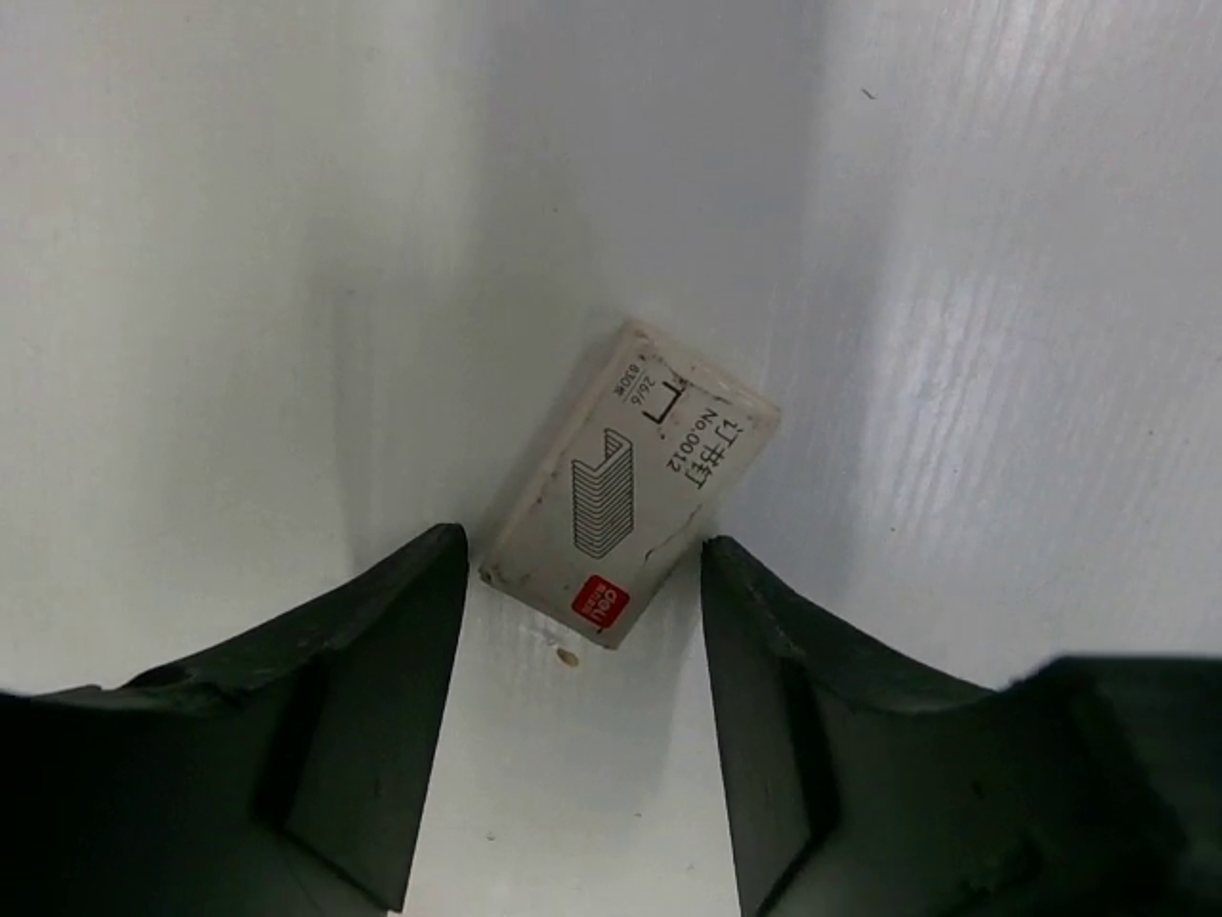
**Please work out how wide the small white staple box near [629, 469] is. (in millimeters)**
I'd say 31 millimeters.

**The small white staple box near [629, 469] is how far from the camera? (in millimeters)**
Depth: 133 millimeters.

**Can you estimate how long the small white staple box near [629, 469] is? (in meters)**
0.055 meters end to end.

